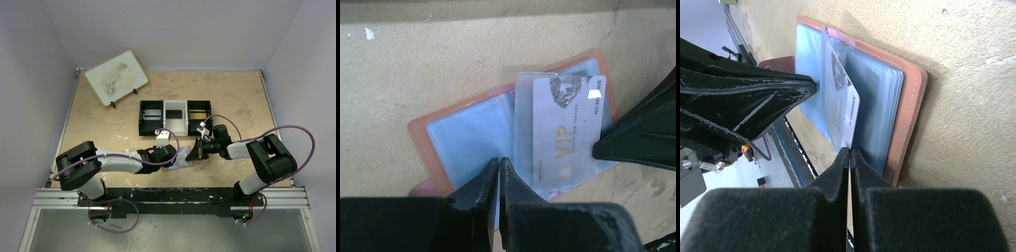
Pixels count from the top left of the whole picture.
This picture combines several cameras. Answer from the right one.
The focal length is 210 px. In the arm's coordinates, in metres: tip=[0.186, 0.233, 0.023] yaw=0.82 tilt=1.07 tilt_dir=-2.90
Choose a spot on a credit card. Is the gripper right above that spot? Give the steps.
Credit card: pixel (847, 108)
Going straight down, the gripper lands at: (865, 145)
Offset right in the image ~ 0.003 m
Offset up in the image ~ 0.033 m
Image right, in the arm's axes = (cos(yaw), sin(yaw)) = (cos(0.82), sin(0.82)) = (0.682, 0.731)
Image up, in the arm's axes = (-sin(yaw), cos(yaw)) = (-0.731, 0.682)
Move = offset right * image right + offset up * image up = 0.003 * (0.682, 0.731) + 0.033 * (-0.731, 0.682) = (-0.022, 0.025) m
Target = tip + move = (0.186, 0.233) + (-0.022, 0.025) = (0.164, 0.258) m
Length of the move = sqrt((-0.022)**2 + 0.025**2) = 0.033 m
Lined up (within 0.02 m)? 0.033 >= 0.02, so no
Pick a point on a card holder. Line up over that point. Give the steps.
Card holder: pixel (911, 99)
Going straight down, the gripper lands at: (865, 145)
Offset right in the image ~ 0.044 m
Offset up in the image ~ 0.045 m
Image right, in the arm's axes = (cos(yaw), sin(yaw)) = (cos(0.82), sin(0.82)) = (0.682, 0.731)
Image up, in the arm's axes = (-sin(yaw), cos(yaw)) = (-0.731, 0.682)
Move = offset right * image right + offset up * image up = 0.044 * (0.682, 0.731) + 0.045 * (-0.731, 0.682) = (-0.003, 0.063) m
Target = tip + move = (0.186, 0.233) + (-0.003, 0.063) = (0.183, 0.296) m
Length of the move = sqrt((-0.003)**2 + 0.063**2) = 0.063 m
Already lined up (within 0.02 m)? 0.063 >= 0.02, so no
